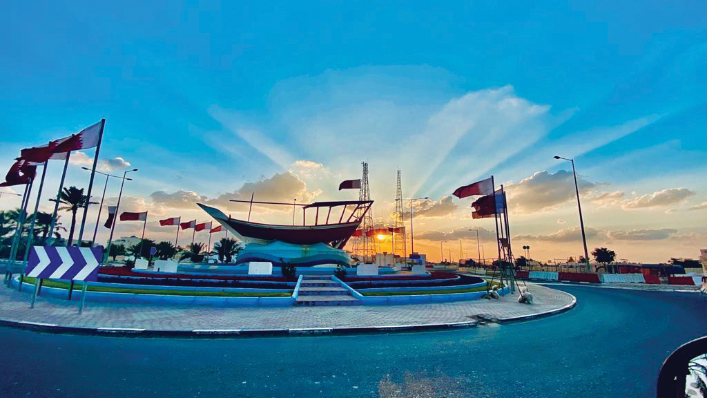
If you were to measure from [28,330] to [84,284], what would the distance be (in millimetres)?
2475

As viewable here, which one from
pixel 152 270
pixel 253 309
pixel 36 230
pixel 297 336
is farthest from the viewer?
pixel 36 230

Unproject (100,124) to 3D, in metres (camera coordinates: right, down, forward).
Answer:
(-11.99, -3.55, 14.35)

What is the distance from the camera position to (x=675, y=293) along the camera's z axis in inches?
818

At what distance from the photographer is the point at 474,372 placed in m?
5.48

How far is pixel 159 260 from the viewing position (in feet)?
76.9

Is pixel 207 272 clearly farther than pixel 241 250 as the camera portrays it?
No

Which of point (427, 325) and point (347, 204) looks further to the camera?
point (347, 204)

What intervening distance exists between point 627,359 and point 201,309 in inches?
509

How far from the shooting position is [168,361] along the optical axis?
5926 millimetres

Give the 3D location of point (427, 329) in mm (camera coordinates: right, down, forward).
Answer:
(2238, 3924, 9133)

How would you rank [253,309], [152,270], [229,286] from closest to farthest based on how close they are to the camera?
1. [253,309]
2. [229,286]
3. [152,270]

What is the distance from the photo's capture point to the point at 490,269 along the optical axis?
59406 millimetres

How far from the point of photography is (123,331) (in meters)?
7.89

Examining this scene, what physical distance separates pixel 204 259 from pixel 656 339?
55832mm

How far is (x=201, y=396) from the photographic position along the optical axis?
4.38m

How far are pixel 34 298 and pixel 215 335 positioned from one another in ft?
28.2

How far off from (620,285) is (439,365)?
31.6 m

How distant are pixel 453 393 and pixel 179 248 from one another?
289ft

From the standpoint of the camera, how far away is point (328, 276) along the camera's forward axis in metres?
22.2

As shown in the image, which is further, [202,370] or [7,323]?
[7,323]

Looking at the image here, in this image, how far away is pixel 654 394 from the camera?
460 cm

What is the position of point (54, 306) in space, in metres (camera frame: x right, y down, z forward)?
(-11.20, 4.03, 11.36)
